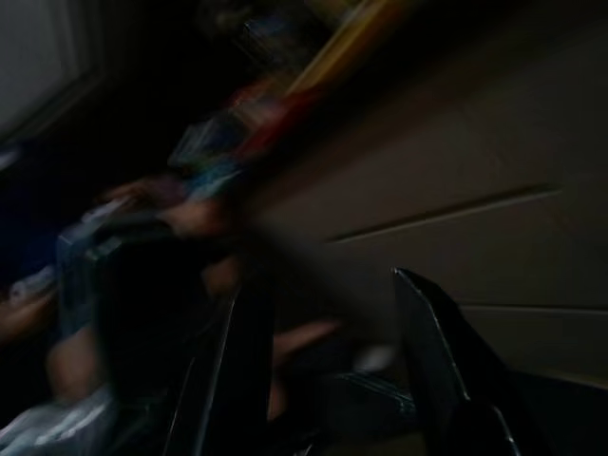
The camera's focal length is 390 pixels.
Would the surface at (495,187) be farther from the viewpoint than the surface at (401,299)?
=> Yes
Determine whether the surface at (441,390) is positioned farther from the camera than the surface at (342,230).
=> No
What's the distance to the surface at (276,201) from the camera position?
=> 90.5 cm
What's the camera's distance to the surface at (471,189)?
=> 50.9 cm
I'd like the distance from the camera to the surface at (457,152).
=> 47.1 cm
